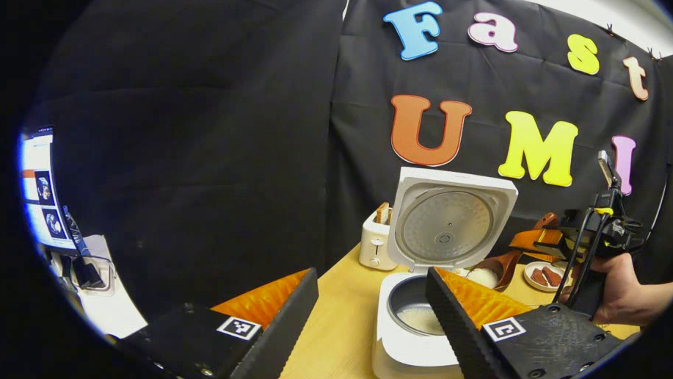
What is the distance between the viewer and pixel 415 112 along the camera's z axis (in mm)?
793

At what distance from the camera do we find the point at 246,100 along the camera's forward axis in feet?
2.044

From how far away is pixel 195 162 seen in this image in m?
0.567

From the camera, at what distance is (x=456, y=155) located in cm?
76.3

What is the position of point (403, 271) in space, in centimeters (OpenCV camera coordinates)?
(18.3, 27.5, 62.6)

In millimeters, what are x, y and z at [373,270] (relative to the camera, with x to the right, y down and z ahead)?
(95, 264, 627)

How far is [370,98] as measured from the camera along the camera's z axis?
2.746 ft

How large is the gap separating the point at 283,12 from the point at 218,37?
0.266 metres

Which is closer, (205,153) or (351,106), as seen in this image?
(205,153)

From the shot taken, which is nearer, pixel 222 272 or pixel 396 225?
pixel 396 225

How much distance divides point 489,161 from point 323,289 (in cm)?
72.7

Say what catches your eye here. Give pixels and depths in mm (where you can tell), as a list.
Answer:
- spoon [500,264]
- monitor [37,190]
- white toaster [376,242]: 604 mm
- white rice cooker [411,344]: 240 mm

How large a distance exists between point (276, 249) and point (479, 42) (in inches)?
47.19

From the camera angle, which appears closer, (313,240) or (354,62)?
(354,62)

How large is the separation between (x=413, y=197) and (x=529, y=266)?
60.4cm

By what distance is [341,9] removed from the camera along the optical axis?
0.722 m

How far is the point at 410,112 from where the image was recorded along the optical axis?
802 mm

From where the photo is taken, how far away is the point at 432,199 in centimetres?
35.5
